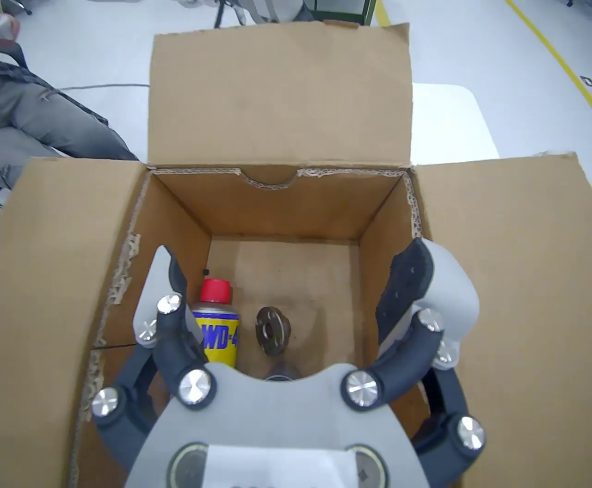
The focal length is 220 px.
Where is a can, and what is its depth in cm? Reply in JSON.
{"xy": [218, 320], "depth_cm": 23.3}
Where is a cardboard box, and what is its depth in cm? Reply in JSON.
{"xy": [280, 180], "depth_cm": 20.4}
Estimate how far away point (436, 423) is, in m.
0.06
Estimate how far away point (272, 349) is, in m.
0.25
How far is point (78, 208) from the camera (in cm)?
17.6
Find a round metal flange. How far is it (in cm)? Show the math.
Pixel: (272, 327)
Edge pixels: (273, 307), (273, 356)
Size in pixels = 356 - 307 = 49 px
Real size ≈ 5.5 cm
Depth = focal length × real size / size in pixels = 220 × 5.5 / 49 = 24.7 cm
